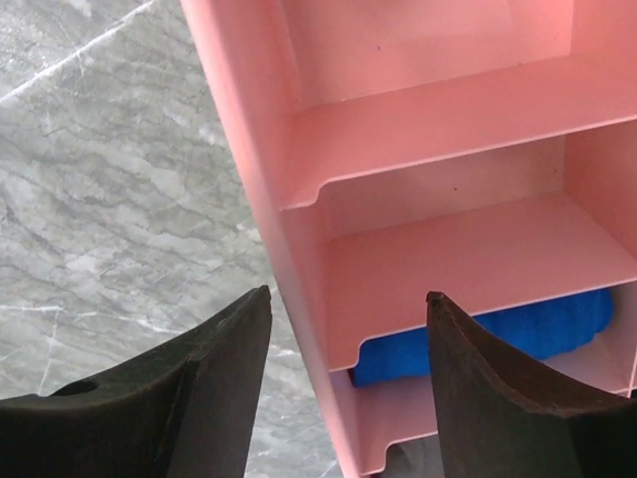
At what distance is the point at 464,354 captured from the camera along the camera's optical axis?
0.09 metres

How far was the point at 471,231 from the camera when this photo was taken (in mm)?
196

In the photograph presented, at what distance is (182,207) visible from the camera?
20.8 centimetres

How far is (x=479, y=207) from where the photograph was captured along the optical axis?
0.690 ft

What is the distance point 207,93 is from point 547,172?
0.14 meters

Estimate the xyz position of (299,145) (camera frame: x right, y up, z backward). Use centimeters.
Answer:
(-0.6, 3.0, -15.4)

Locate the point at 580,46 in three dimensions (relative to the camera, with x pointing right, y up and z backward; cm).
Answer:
(9.7, 7.2, -17.0)

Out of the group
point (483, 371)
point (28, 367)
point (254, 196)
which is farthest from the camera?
point (28, 367)

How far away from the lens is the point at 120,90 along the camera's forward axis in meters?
0.18

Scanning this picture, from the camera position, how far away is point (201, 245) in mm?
218

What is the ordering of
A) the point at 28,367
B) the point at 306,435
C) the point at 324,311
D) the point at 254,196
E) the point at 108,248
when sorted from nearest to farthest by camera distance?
the point at 254,196
the point at 324,311
the point at 108,248
the point at 28,367
the point at 306,435

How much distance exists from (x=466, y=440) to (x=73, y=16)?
17.6 cm

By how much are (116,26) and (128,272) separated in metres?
0.10

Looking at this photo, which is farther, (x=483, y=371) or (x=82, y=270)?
(x=82, y=270)

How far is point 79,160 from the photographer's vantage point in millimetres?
195

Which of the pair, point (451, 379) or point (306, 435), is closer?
point (451, 379)

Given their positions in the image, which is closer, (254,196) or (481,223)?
(254,196)

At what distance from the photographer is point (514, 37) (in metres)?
0.17

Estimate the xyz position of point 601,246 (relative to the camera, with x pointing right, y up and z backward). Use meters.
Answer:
(0.105, -0.003, -0.170)

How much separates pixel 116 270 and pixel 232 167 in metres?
0.07

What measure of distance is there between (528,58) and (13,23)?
182 mm

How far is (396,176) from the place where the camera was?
0.20 m

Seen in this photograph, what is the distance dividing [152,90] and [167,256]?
7.3cm
